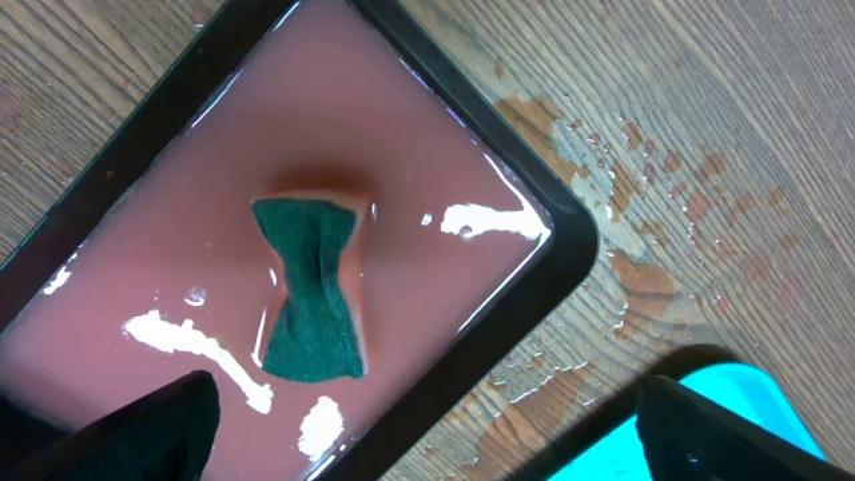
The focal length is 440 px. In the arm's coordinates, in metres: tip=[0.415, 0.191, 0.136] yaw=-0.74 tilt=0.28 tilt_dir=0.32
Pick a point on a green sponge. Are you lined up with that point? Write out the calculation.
Green sponge: pixel (307, 226)
Where the gripper would land: (391, 252)
Offset right in the image ~ -0.038 m
Offset up in the image ~ 0.018 m
Image right, in the arm's axes = (cos(yaw), sin(yaw)) = (cos(-0.74), sin(-0.74)) = (0.738, -0.674)
Image up, in the arm's axes = (-sin(yaw), cos(yaw)) = (0.674, 0.738)
Move = offset right * image right + offset up * image up = -0.038 * (0.738, -0.674) + 0.018 * (0.674, 0.738) = (-0.016, 0.039) m
Goal = tip + move = (0.415, 0.191) + (-0.016, 0.039) = (0.399, 0.230) m
Length of the move = sqrt((-0.016)**2 + 0.039**2) = 0.042 m
Lined up (within 0.02 m)? 0.042 >= 0.02, so no
